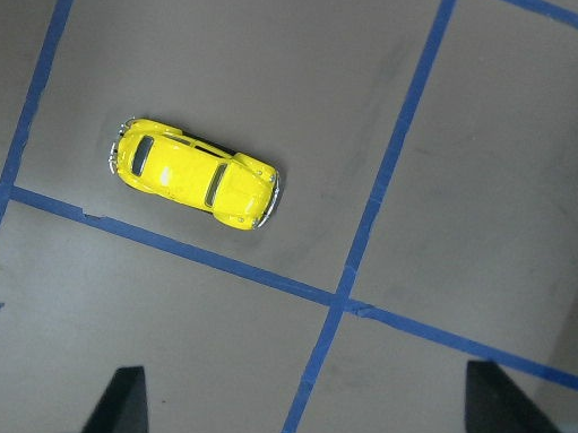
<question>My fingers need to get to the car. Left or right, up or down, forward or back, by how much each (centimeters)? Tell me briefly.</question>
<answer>Go 7.5 centimeters to the left, 5.7 centimeters up and 17.7 centimeters forward.</answer>
